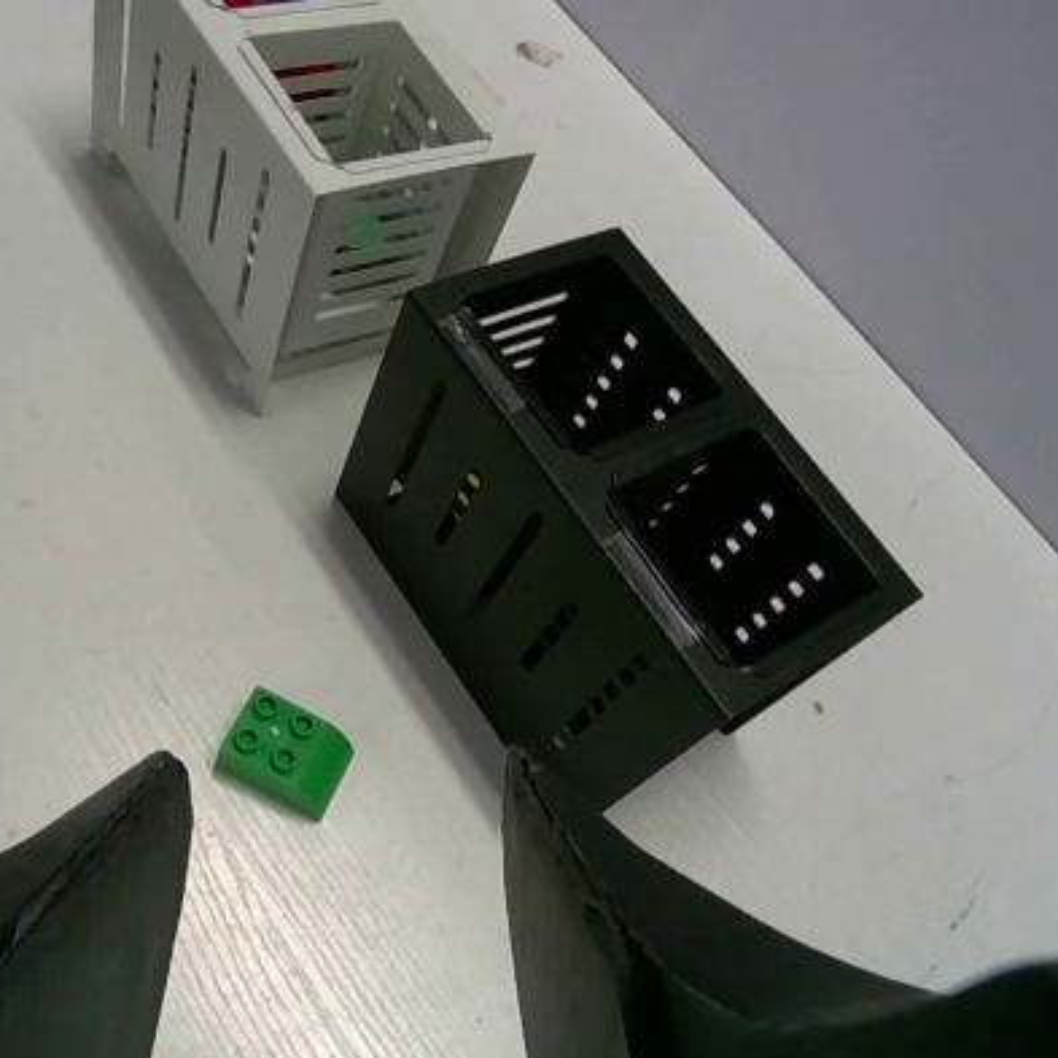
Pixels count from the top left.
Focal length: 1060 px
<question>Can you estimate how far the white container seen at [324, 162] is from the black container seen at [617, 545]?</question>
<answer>18.5 centimetres</answer>
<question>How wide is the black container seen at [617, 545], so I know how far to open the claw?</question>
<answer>16.0 centimetres</answer>
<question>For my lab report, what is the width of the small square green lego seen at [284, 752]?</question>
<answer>4.6 centimetres</answer>
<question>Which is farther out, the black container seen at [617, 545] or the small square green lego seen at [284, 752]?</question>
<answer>the small square green lego</answer>
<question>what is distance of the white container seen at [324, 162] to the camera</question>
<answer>39.5 centimetres</answer>
